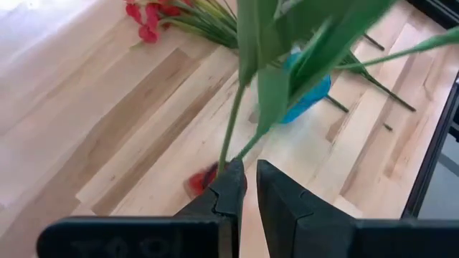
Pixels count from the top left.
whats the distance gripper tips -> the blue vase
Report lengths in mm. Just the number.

186

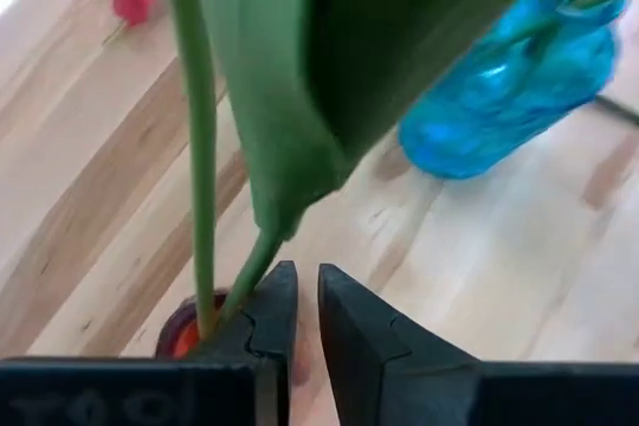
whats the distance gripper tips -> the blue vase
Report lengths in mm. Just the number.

119

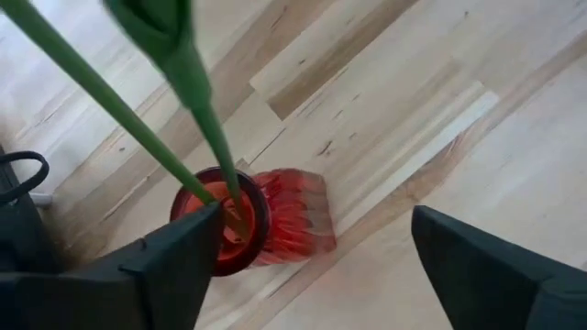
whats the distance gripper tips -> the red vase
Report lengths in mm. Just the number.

25

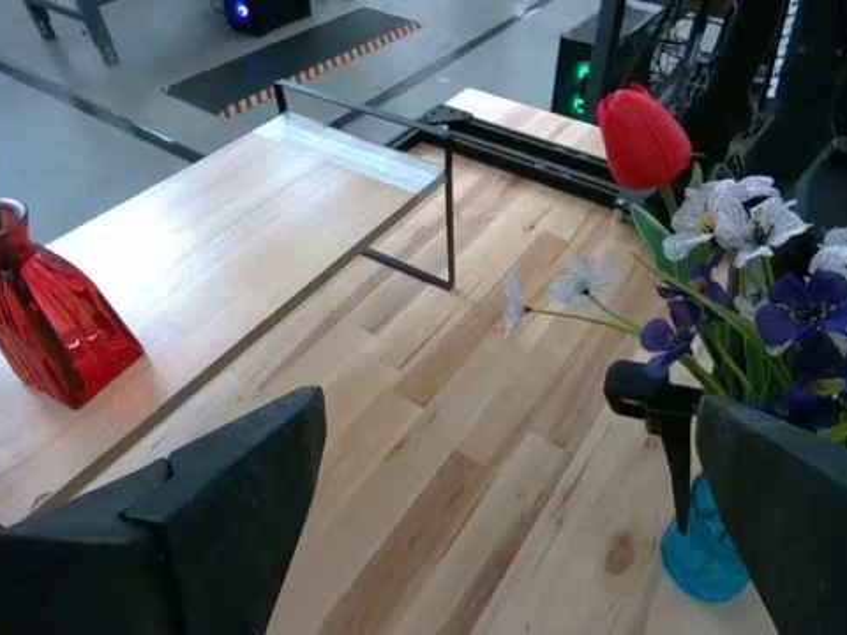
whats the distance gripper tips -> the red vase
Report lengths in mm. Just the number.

308

